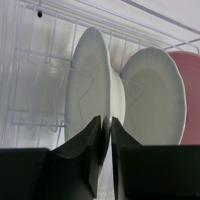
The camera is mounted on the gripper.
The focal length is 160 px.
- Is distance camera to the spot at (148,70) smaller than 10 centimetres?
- No.
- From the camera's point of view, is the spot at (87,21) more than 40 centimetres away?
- No.
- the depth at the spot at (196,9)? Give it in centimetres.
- About 34.5 centimetres.
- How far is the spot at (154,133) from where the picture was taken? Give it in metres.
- About 0.193 metres.
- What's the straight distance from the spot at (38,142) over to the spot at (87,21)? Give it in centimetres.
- About 22.2 centimetres.
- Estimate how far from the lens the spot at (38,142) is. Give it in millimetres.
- About 290 millimetres.
